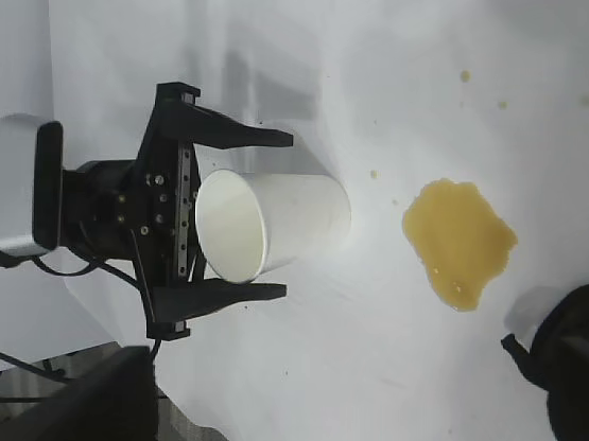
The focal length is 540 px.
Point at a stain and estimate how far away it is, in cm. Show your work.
Pixel: (463, 244)
Opposite edges: (419, 195), (489, 280)
Size in the image = √((489 - 419)² + (280 - 195)²) = 110 px
Physical size ≈ 6.3 cm
Distance from the camera = focal length × physical size / size in the image = 540 × 6.3 / 110 = 30.9 cm
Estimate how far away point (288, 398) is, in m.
0.434
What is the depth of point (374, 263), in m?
0.350
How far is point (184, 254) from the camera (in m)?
0.310
